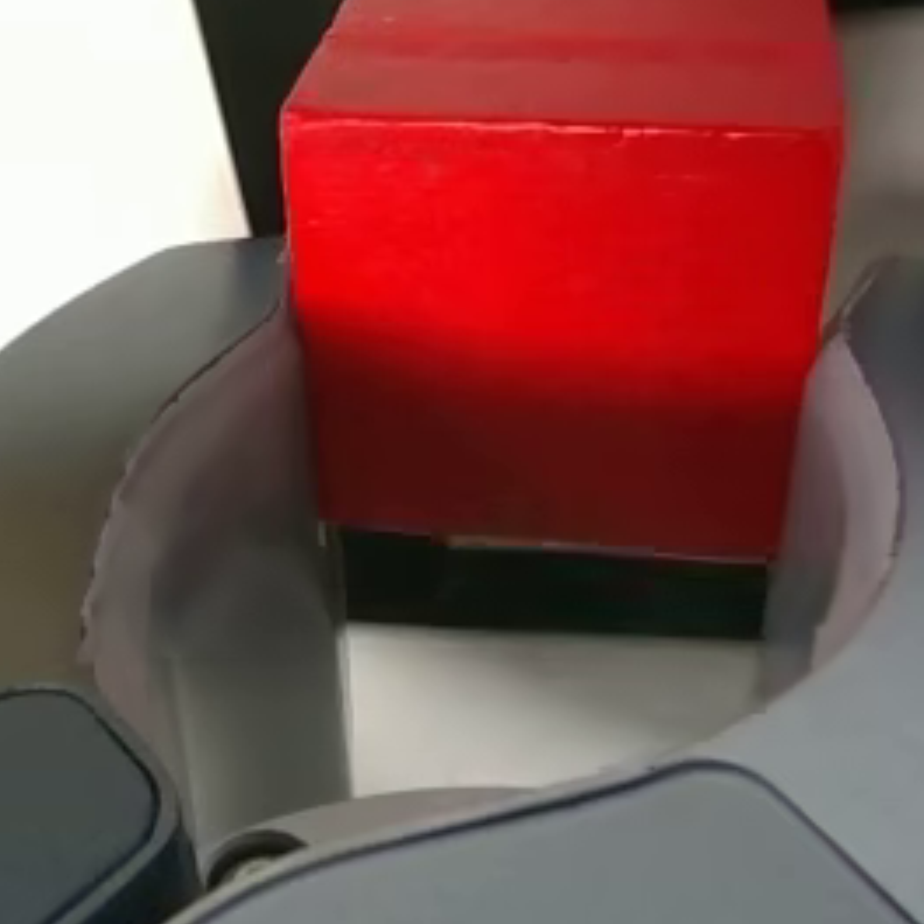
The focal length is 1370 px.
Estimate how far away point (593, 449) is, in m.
0.109
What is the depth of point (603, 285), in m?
0.101
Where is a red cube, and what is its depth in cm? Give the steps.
Pixel: (565, 148)
Edge pixels: (292, 250), (827, 250)
Size in pixels = 827 - 292 = 535 px
Actual size ~ 3.9 cm
Distance = focal length * actual size / size in pixels = 1370 * 3.9 / 535 = 10.0 cm
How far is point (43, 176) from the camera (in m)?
0.169
